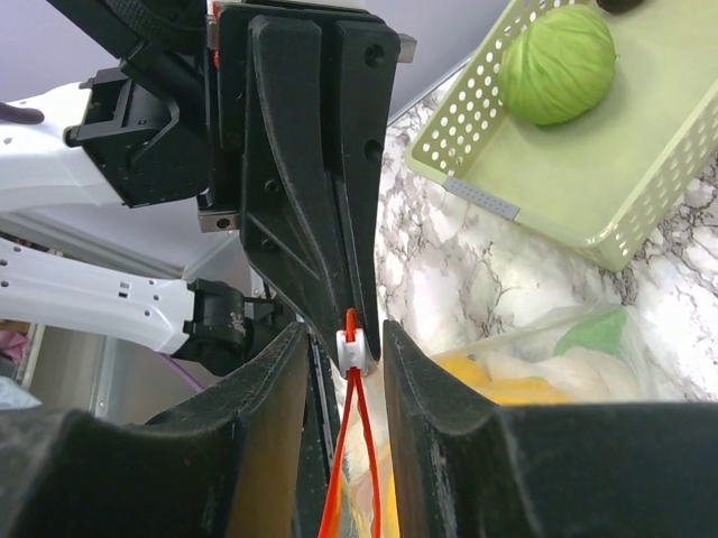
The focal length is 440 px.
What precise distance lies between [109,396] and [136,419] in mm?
138

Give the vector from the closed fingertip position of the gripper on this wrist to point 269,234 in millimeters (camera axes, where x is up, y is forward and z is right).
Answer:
(34, 30, -31)

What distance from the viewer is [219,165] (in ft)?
0.61

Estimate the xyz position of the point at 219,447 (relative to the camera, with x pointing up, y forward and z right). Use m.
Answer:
(-0.022, 0.054, -0.018)

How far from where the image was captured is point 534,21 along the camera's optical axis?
15.01 inches

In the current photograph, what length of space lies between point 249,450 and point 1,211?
0.30m

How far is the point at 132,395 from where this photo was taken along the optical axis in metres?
0.77

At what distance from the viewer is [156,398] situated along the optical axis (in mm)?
711

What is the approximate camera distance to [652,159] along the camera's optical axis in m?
0.36

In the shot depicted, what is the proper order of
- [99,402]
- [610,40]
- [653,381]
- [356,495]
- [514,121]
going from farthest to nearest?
[99,402]
[514,121]
[356,495]
[610,40]
[653,381]

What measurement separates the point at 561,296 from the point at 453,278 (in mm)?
106

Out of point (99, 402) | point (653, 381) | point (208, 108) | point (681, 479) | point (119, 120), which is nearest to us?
point (681, 479)

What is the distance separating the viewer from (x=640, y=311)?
0.33m

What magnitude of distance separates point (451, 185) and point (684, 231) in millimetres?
177

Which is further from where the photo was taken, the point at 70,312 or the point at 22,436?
the point at 70,312

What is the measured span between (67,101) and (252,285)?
16.27 inches

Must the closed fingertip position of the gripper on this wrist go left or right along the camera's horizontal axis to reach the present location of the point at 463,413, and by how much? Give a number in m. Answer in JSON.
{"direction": "right", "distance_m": 0.023}

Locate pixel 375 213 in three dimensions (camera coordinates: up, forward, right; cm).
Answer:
(2.1, 16.4, 0.5)

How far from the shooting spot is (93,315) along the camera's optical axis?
1.277 feet

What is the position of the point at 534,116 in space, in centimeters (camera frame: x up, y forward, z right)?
(14.1, 39.6, 15.6)

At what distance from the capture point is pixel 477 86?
16.85 inches

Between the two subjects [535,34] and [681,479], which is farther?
[535,34]

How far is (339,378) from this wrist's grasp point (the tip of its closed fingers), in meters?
0.35

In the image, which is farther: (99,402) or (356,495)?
(99,402)

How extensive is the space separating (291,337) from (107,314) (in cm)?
34.4

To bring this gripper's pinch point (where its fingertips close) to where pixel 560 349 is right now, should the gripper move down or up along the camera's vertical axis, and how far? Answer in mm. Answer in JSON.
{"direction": "down", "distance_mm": 43}

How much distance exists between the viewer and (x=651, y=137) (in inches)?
14.30
